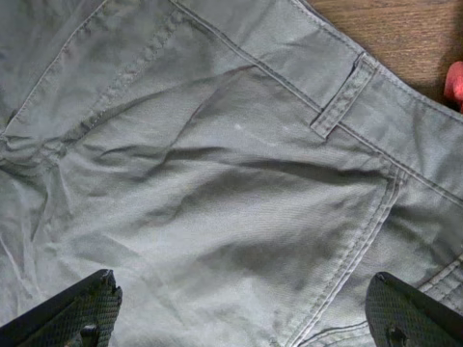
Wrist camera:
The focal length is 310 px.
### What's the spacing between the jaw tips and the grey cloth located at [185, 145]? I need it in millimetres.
123 millimetres

